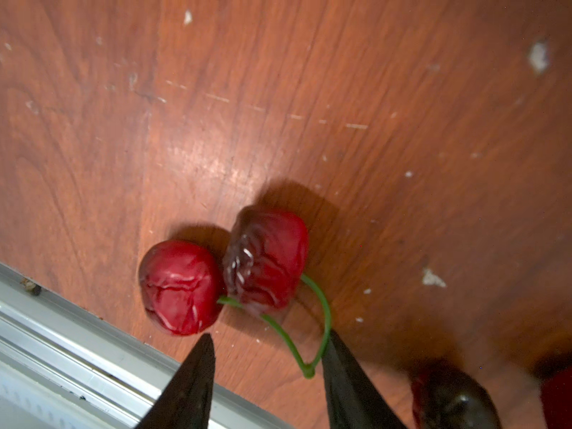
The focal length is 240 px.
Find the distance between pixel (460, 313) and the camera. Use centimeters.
Its depth is about 8.2 centimeters.

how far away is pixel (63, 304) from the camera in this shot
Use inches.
Around 6.3 inches.

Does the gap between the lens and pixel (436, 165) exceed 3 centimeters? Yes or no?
Yes.

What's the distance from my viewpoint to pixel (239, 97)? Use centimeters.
The depth is 6.8 centimeters.

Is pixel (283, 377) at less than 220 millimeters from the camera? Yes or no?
Yes.

